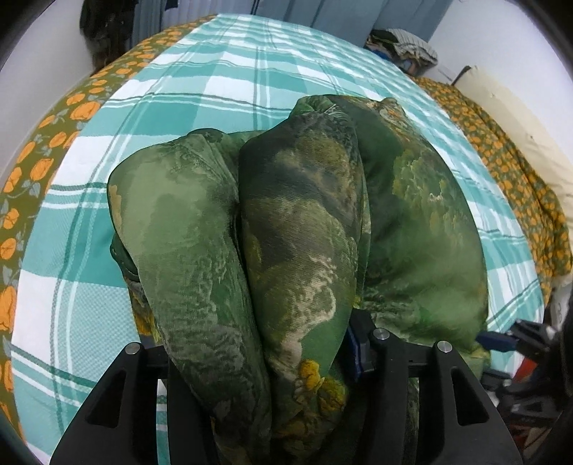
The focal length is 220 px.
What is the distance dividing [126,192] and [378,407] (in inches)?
4.37

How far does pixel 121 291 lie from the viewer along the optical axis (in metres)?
0.127

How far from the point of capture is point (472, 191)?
411mm

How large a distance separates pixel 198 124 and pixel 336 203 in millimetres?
226

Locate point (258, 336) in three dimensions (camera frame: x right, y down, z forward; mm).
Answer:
(-9, 35, 71)

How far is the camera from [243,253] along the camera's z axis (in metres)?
0.082

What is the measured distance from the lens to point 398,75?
923mm

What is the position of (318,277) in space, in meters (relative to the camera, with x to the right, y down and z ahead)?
(0.011, 0.013, 0.071)

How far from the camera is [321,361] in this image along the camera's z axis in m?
0.064

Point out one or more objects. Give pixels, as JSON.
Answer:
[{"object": "orange-flowered cover", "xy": [508, 165]}]

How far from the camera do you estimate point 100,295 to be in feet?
0.392

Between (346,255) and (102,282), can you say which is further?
(102,282)

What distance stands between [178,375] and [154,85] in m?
0.393

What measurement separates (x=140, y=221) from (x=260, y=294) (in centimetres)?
5.0

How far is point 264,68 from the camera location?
361 mm

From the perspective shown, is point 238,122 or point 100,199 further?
point 238,122

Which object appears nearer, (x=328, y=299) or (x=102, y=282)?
(x=328, y=299)

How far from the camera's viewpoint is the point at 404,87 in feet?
2.492
